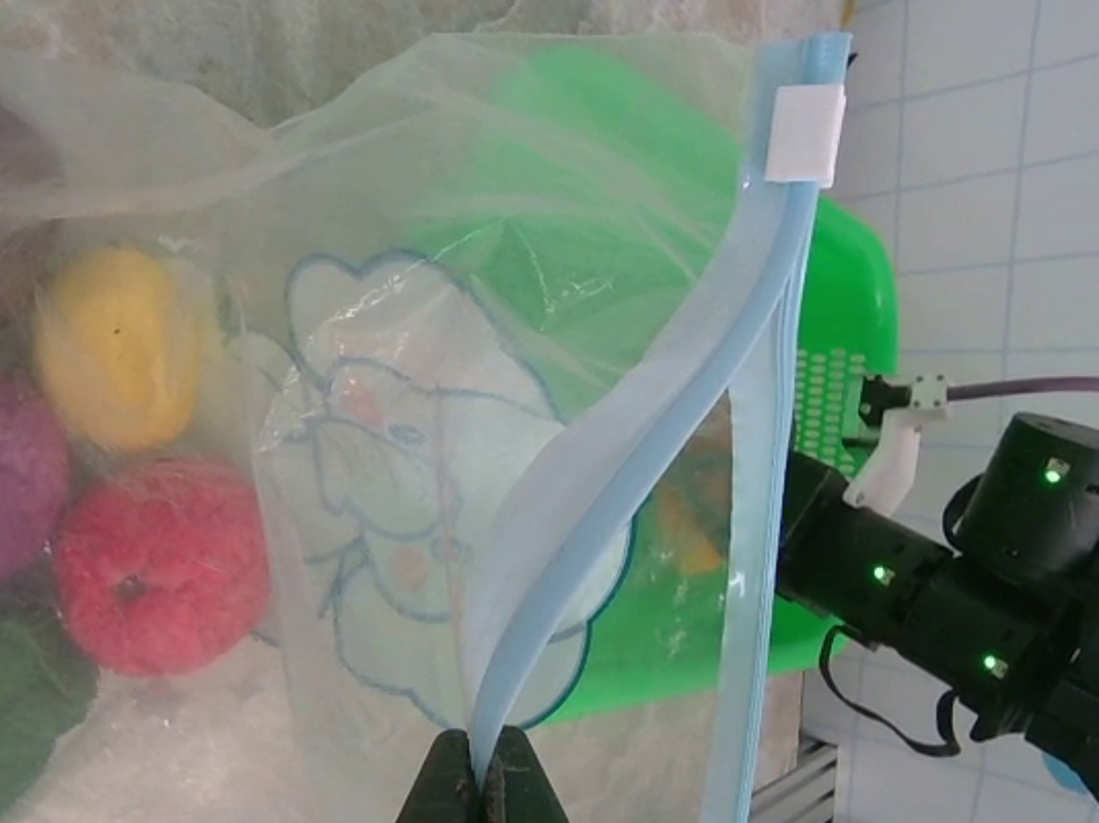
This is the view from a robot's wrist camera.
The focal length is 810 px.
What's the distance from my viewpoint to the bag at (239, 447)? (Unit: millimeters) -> Roughly 328 mm from the viewpoint.
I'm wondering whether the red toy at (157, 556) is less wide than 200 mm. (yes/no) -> yes
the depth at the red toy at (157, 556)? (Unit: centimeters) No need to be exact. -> I'd say 30 cm.
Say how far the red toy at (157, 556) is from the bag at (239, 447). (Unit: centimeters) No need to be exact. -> About 6 cm apart.
